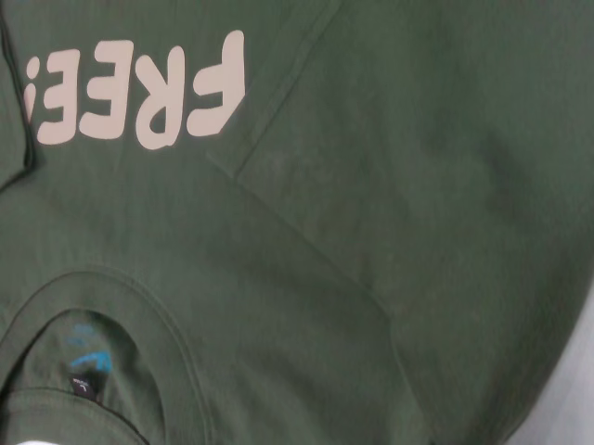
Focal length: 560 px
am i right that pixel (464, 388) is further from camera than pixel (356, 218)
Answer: no
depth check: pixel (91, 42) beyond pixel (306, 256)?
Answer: yes
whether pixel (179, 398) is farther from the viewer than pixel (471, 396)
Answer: yes
